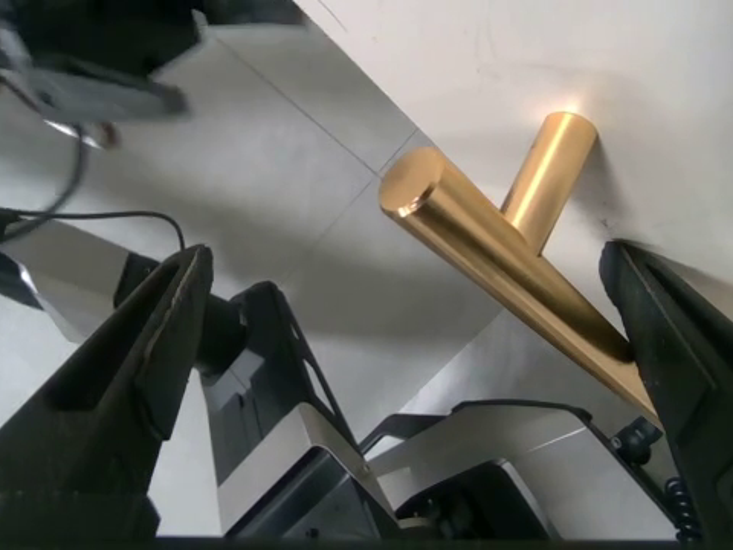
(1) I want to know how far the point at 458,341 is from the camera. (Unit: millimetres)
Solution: 914mm
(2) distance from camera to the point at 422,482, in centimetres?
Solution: 72.6cm
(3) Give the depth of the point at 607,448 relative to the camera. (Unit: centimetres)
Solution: 69.3cm
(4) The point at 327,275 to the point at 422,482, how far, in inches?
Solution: 13.0in
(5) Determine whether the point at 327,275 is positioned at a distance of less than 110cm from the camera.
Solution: Yes
